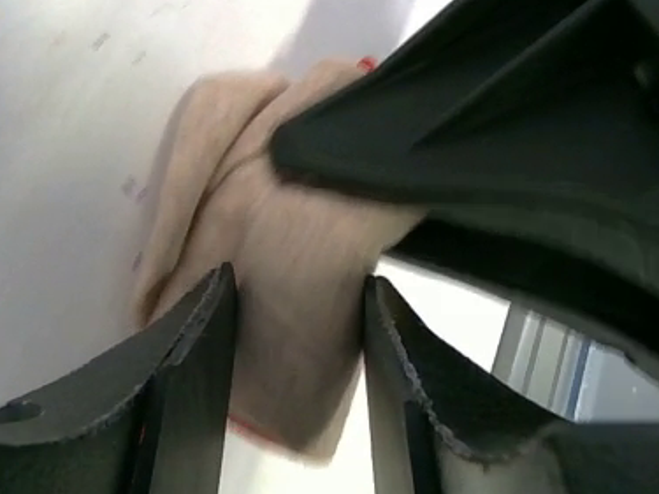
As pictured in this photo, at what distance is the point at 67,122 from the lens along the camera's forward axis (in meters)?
0.141

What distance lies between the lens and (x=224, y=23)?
170 millimetres

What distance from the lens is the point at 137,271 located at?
156 millimetres

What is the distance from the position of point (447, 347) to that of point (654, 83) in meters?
0.058

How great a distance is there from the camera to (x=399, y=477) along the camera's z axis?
0.077 meters

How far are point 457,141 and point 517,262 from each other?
33 millimetres

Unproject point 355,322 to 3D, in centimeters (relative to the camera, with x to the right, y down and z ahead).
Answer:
(0.5, 1.6, 14.4)

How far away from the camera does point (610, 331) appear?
135 mm

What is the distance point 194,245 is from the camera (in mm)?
153

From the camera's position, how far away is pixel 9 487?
4.8 cm

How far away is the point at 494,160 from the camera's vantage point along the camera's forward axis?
12.4cm

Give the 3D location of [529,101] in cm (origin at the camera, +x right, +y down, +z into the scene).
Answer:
(3.8, -2.7, 12.8)

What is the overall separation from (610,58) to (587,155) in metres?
0.021

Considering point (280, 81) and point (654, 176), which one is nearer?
point (654, 176)

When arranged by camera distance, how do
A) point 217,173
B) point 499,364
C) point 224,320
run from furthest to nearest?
point 499,364 → point 217,173 → point 224,320

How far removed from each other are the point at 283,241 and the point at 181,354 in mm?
47

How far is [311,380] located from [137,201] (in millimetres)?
56

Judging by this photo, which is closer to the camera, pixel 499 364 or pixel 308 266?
pixel 308 266

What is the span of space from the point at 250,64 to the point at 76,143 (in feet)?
0.178

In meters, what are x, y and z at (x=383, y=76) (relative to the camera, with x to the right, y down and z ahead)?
(0.012, -0.037, 0.147)

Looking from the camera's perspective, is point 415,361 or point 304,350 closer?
point 415,361

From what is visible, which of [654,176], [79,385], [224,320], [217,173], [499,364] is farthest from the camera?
[499,364]

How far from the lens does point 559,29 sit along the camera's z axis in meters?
0.122
